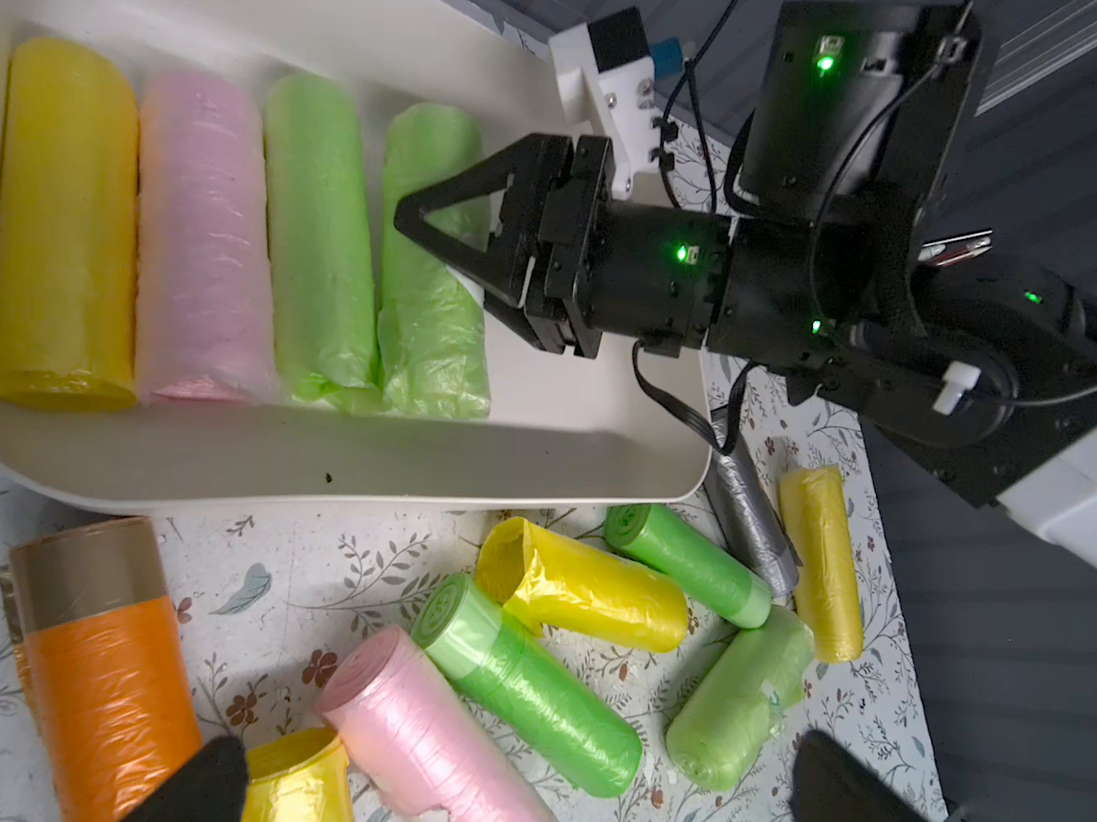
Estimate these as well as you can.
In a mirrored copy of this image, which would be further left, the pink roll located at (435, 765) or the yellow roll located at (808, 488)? The yellow roll
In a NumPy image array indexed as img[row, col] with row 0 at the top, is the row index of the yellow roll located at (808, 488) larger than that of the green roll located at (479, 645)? No
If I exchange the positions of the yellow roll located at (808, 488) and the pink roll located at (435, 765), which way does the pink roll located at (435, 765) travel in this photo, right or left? Right
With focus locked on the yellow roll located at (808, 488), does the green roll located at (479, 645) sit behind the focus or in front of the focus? In front of the focus
